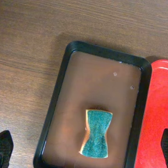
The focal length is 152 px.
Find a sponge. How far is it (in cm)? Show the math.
Position in the image: (97, 133)
Edges: (93, 158), (99, 110)
Size in pixels = √((99 − 93)² + (158 − 110)²) = 48 px
True size ≈ 9.0 cm
Depth = focal length × true size / size in pixels = 152 × 9.0 / 48 = 28.5 cm
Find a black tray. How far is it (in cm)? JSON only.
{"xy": [55, 93], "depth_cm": 31.4}
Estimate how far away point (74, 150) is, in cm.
31.5
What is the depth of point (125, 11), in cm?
38.5
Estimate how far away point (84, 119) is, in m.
0.33
